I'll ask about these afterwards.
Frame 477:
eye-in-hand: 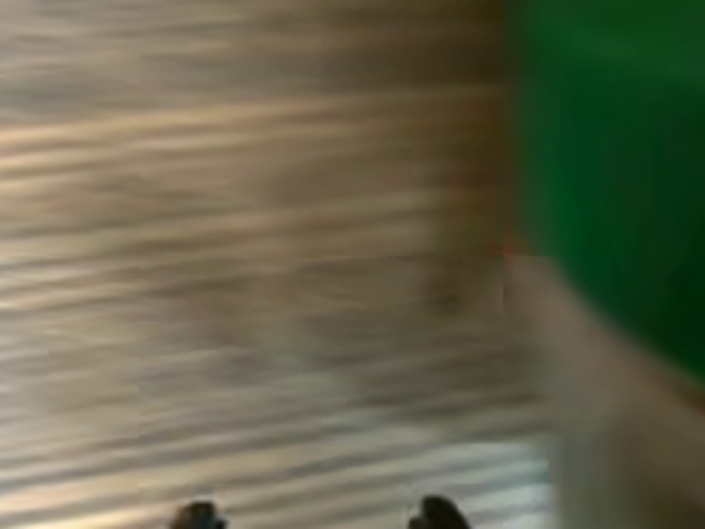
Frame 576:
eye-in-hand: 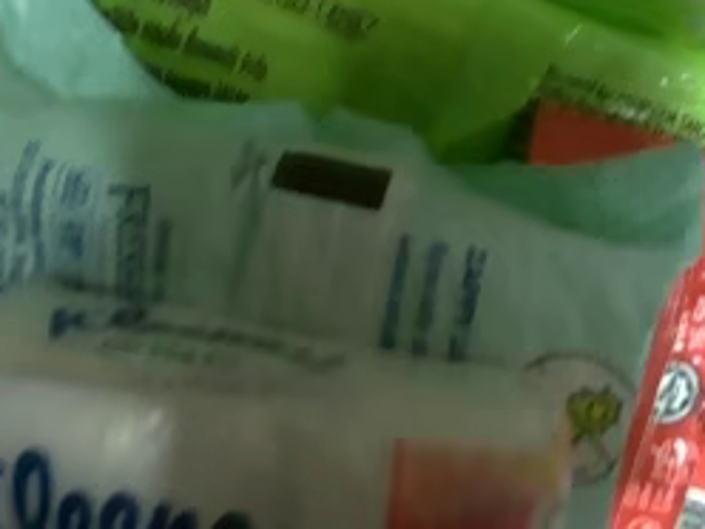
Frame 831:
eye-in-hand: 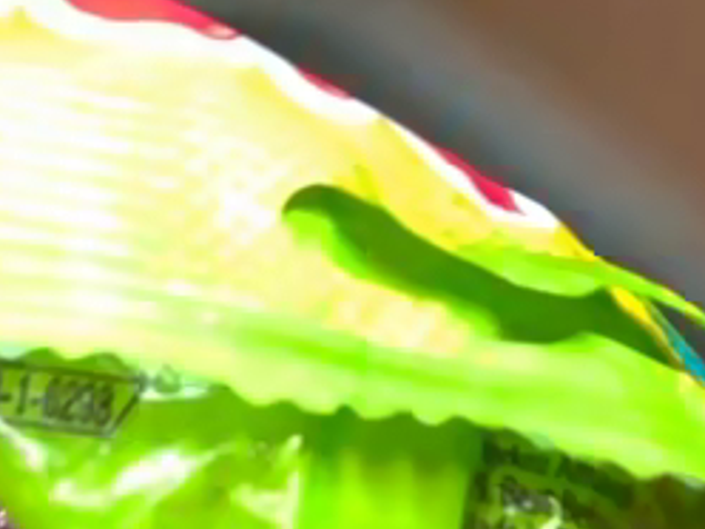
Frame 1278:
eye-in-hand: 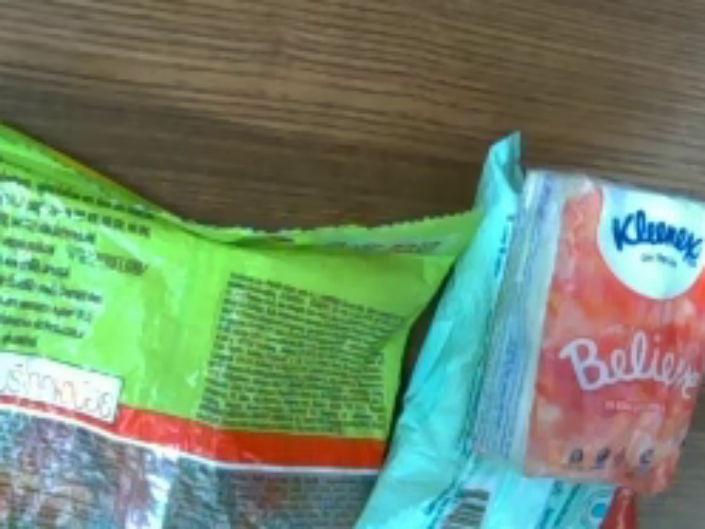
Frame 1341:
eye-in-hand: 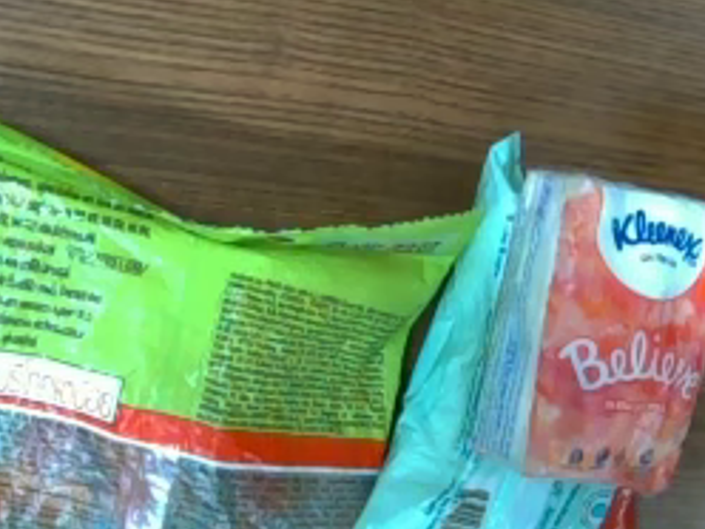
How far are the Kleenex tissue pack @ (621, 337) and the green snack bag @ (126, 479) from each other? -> 5.0 inches
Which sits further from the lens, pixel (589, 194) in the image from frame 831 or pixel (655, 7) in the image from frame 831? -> pixel (655, 7) in the image from frame 831
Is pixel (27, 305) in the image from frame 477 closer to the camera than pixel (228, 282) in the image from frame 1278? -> yes
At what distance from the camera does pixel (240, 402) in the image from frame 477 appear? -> 4.5 inches
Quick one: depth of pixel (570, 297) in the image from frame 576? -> 3.3 inches
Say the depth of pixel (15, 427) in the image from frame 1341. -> 9.0 inches
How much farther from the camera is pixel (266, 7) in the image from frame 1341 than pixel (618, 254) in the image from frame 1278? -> 1.6 inches
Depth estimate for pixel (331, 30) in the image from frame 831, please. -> 13.4 inches
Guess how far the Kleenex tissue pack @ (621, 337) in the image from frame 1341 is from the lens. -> 8.7 inches
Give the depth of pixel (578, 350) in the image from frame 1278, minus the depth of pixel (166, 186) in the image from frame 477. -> 4.8 inches
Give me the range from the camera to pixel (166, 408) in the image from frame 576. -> 2.6 inches
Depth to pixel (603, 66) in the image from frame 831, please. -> 21.9 inches
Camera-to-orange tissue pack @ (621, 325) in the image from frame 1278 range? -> 8.7 inches
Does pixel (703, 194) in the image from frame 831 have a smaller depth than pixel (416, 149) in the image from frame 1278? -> no
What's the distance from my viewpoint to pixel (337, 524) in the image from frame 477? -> 5.1 inches
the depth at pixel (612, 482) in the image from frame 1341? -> 9.2 inches
